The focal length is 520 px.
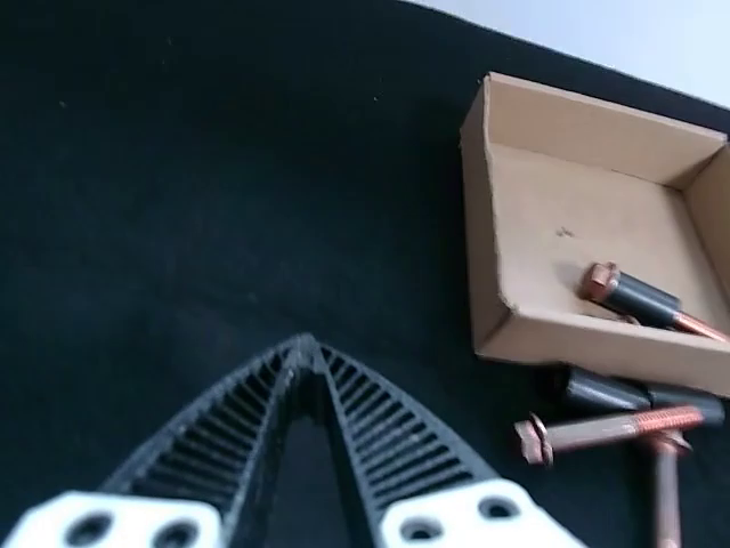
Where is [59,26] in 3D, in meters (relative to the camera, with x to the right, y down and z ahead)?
(-0.176, -0.143, 0.310)

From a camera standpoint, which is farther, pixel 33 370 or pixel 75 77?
pixel 75 77

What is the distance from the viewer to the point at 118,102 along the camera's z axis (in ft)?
0.919

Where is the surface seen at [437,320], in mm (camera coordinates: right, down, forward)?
(38, 25, 237)

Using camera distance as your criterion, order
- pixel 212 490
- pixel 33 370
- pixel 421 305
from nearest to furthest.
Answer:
pixel 212 490
pixel 33 370
pixel 421 305

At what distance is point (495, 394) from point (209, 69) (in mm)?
246

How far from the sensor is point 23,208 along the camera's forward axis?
0.747 feet

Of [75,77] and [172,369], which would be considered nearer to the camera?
[172,369]

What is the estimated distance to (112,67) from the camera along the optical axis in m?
0.296

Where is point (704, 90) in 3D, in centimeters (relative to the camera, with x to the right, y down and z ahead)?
(26.7, -13.3, 39.4)

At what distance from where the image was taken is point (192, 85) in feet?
0.991

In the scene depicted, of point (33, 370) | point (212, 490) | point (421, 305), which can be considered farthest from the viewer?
point (421, 305)

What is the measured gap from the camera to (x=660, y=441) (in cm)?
21.2

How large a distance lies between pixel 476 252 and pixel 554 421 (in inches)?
3.25

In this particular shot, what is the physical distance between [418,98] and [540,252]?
13.6 cm

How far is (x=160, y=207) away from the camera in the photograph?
0.799 ft

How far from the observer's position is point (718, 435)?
0.744ft

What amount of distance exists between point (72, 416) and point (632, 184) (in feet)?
1.058

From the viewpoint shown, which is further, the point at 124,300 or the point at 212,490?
the point at 124,300

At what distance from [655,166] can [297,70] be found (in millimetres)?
230

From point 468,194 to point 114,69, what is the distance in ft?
0.694

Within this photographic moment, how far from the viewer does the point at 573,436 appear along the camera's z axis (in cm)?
20.0

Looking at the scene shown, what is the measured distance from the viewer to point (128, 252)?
225 millimetres
